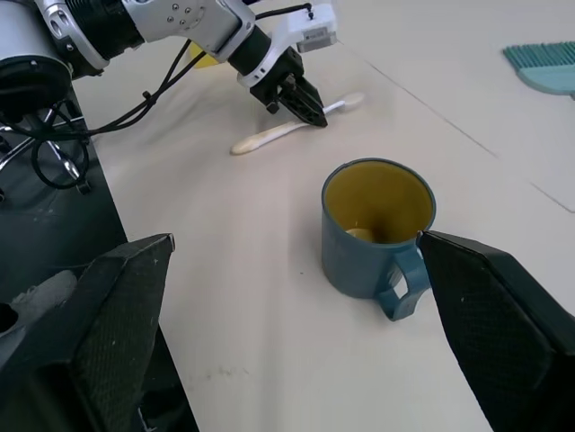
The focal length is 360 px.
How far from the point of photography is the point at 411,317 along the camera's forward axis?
0.943 ft

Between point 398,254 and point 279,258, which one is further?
point 279,258

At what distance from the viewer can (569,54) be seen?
0.475 metres

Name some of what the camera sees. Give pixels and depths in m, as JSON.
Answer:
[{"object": "toothbrush", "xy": [270, 136], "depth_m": 0.421}, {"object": "mug", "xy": [372, 225], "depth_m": 0.308}]

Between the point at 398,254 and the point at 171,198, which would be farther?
the point at 171,198

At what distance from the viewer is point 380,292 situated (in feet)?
0.927

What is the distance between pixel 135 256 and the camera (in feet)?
0.254

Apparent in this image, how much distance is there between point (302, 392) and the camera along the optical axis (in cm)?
26.4

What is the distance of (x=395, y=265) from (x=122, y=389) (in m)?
0.210

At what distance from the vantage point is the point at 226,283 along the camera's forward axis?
1.065 feet

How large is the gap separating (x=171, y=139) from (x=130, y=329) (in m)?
0.413

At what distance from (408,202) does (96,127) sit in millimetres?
411

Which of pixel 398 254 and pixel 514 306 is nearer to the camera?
pixel 514 306

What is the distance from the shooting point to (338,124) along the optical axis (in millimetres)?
439

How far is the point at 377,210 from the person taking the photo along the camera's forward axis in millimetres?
295

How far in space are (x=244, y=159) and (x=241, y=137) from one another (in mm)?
41

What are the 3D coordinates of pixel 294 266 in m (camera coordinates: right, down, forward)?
(0.012, 0.047, 0.328)

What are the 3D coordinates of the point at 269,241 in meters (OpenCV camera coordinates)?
(-0.012, 0.025, 0.347)
